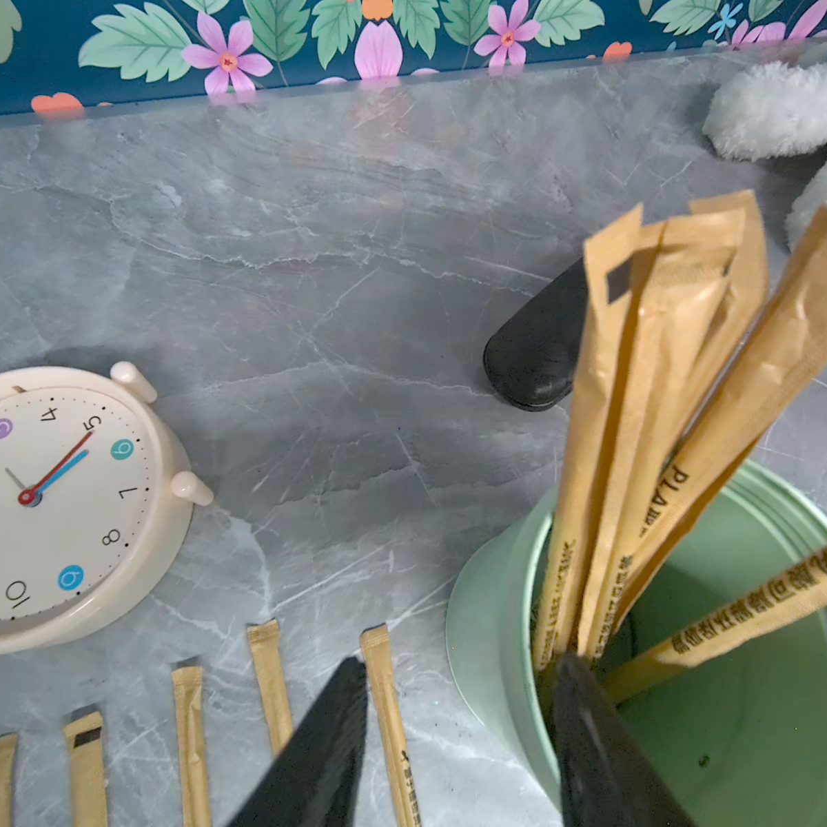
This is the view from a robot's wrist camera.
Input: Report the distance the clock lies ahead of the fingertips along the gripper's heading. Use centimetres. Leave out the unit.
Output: 11.2
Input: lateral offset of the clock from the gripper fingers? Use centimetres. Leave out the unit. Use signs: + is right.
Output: -20.8
